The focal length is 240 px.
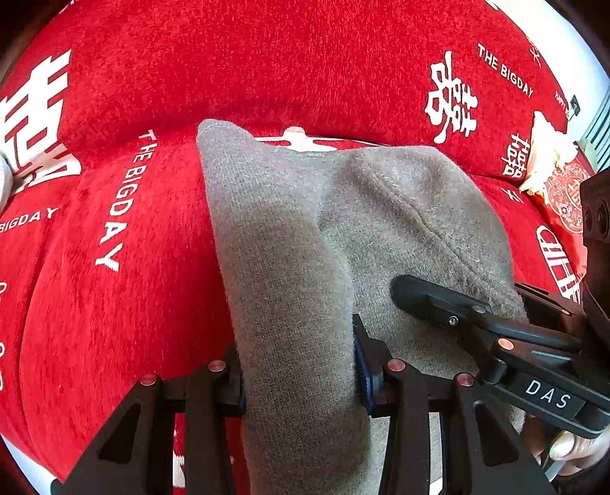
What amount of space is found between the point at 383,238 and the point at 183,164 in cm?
27.6

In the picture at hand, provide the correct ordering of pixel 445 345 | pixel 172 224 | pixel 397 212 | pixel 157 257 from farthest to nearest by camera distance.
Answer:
pixel 172 224, pixel 157 257, pixel 397 212, pixel 445 345

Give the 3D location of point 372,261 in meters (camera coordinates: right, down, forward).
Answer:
(0.037, 0.001, 0.132)

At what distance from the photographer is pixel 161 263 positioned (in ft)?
0.57

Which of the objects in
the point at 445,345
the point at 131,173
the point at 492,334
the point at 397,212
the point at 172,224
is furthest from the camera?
the point at 131,173

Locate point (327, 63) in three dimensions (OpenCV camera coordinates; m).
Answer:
(0.030, -0.284, 0.250)

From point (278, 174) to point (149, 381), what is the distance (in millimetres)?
118

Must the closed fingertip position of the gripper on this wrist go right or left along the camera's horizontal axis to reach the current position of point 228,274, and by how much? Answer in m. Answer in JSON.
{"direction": "left", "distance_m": 0.032}

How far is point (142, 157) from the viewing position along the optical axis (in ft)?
0.91

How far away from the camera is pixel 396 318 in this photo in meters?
0.12

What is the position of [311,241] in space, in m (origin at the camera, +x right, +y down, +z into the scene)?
(0.002, -0.008, 0.107)

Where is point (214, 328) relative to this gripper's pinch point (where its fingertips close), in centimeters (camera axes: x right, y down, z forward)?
(-6.5, 1.4, 2.1)

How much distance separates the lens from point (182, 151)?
290 mm

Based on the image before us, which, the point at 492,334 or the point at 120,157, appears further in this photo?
the point at 120,157

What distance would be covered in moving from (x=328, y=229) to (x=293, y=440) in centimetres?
11.1

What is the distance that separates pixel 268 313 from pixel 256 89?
319mm

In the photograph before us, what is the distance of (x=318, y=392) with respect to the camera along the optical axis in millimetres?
73

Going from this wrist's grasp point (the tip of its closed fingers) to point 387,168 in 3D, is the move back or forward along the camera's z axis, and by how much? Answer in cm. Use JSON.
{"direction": "forward", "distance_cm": 2.9}

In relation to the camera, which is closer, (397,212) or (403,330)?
(403,330)

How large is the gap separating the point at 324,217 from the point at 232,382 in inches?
4.19

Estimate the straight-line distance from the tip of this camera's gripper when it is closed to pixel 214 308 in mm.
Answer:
74

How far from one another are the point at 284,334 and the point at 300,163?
137mm

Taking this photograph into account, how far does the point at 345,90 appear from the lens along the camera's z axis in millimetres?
284

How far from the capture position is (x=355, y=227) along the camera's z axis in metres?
0.14

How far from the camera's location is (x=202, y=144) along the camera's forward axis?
0.14 metres

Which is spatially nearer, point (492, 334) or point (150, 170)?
point (492, 334)

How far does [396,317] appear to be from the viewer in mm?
120
